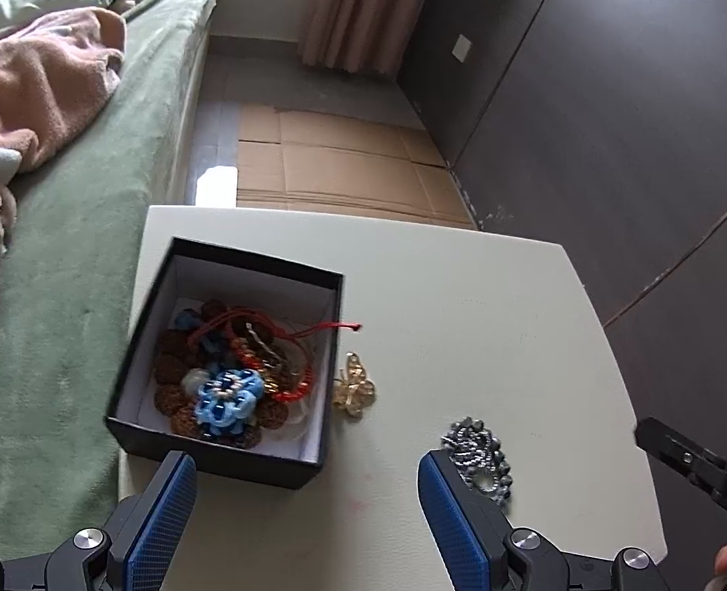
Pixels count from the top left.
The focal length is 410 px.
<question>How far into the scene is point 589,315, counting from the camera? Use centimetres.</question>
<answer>39.3 cm</answer>
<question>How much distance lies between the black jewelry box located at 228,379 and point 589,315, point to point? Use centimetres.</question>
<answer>37.0 cm</answer>
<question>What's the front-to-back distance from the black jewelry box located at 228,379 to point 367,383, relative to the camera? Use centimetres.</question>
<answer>7.3 cm</answer>
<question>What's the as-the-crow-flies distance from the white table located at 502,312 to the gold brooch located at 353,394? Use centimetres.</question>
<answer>16.6 cm</answer>
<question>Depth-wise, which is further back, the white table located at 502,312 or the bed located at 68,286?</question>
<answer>the white table</answer>
